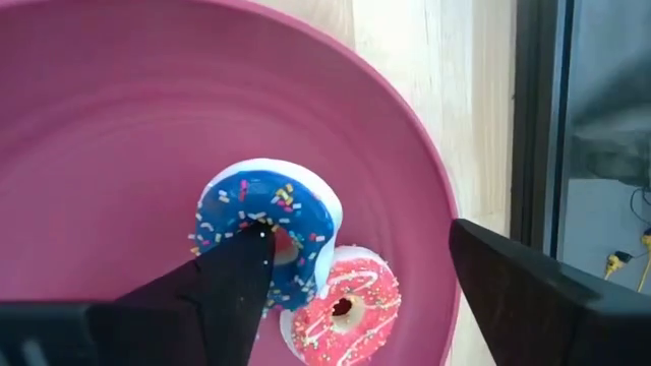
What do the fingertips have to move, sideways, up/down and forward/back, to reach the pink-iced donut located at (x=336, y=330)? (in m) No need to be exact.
0.01 meters to the left, then 0.04 meters down, then 0.00 meters forward
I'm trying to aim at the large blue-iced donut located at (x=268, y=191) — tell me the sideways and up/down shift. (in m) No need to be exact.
0.03 meters to the left, then 0.02 meters up
